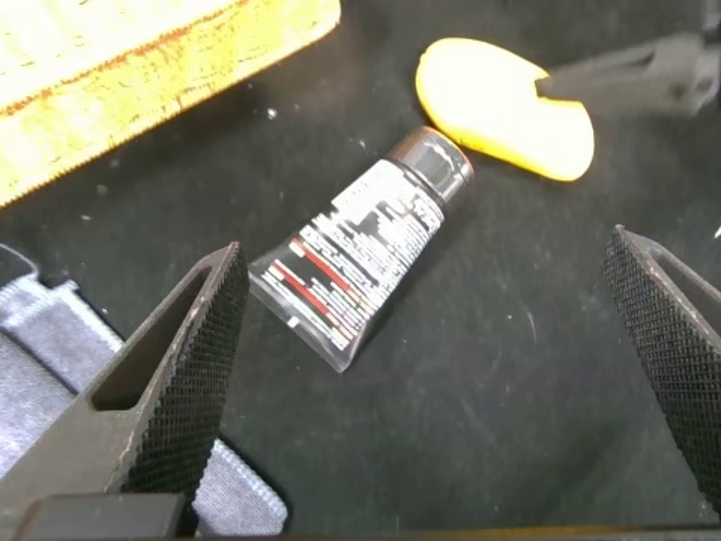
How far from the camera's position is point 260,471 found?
23.7 centimetres

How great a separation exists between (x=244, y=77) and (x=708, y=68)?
0.793 ft

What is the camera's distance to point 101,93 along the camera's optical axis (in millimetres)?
238

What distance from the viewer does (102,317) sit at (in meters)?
0.246

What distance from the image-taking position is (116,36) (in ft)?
0.729

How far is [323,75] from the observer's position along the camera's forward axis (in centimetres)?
30.8

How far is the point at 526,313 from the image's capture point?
28.4cm

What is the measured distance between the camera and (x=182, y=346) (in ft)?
0.277

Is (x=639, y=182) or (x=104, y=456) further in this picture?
(x=639, y=182)

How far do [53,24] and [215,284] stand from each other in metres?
0.202

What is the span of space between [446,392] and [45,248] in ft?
0.720

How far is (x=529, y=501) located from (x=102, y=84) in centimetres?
29.9

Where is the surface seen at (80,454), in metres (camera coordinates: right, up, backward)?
(-0.037, -0.025, -0.067)

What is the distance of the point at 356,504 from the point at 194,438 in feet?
0.581

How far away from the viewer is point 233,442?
23.9 cm

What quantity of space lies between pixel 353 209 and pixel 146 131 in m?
0.127

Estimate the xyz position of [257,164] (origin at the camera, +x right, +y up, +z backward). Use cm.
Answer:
(-5.9, 6.1, -28.3)

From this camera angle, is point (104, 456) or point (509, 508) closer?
point (104, 456)

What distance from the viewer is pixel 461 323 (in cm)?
27.6

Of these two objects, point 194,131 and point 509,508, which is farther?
point 194,131

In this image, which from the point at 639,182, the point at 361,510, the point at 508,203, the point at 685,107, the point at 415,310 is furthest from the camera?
the point at 639,182

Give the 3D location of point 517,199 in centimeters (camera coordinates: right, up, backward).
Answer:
(10.1, 4.6, -30.6)

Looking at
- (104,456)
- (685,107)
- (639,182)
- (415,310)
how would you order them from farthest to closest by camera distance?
1. (639,182)
2. (415,310)
3. (685,107)
4. (104,456)
